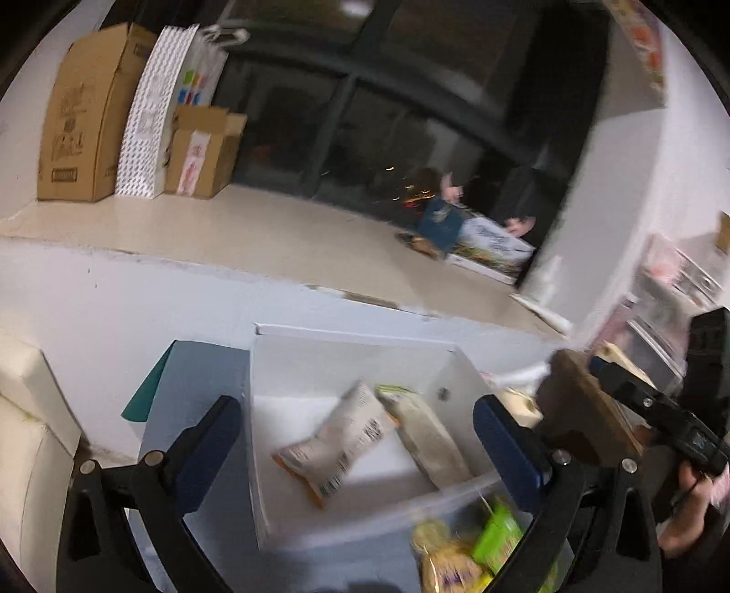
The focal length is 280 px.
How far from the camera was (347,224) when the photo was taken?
0.697 meters

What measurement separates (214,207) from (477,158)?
86.2 cm

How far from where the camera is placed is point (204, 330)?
1.187 feet

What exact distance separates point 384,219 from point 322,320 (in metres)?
0.622

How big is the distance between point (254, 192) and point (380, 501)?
0.770 meters

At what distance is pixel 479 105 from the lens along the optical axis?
701 mm

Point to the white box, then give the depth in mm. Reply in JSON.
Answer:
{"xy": [347, 351], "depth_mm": 332}

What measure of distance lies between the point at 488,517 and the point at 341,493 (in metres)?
0.194

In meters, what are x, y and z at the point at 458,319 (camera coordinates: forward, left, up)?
(0.458, -0.168, -0.006)

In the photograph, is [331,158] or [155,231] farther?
[331,158]

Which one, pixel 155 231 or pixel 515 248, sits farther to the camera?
pixel 515 248

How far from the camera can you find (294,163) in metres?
0.741

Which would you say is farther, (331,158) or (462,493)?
(331,158)

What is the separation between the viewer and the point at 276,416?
318mm

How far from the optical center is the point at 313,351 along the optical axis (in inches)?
12.41

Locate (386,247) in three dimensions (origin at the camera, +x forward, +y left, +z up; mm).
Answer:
(639, -61, 160)

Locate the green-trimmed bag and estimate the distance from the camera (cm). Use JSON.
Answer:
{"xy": [429, 438], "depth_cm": 34.0}

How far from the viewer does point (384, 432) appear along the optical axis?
318 millimetres

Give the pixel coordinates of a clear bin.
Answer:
[461,543]

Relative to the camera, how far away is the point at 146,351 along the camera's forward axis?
35.4 centimetres

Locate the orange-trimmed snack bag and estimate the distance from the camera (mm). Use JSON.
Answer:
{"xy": [336, 445], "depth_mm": 270}
